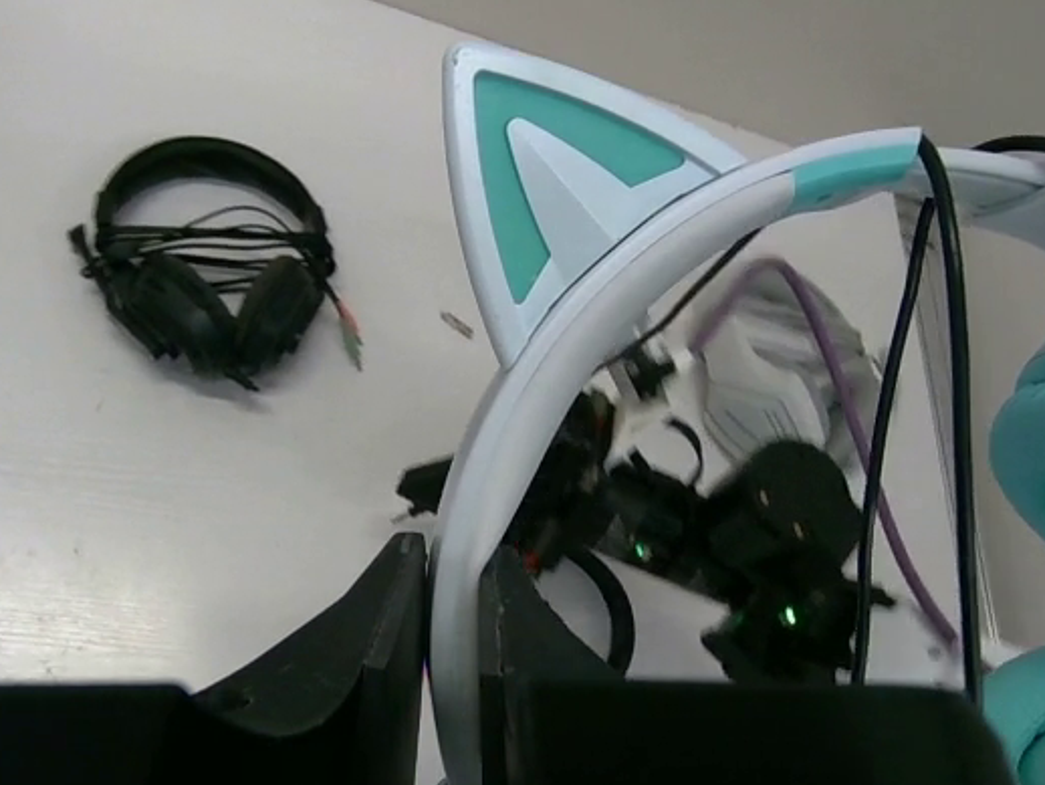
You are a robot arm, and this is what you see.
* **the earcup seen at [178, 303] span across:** 0.04 m
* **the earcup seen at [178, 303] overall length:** 0.09 m
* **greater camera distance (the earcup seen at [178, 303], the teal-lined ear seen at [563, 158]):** the earcup
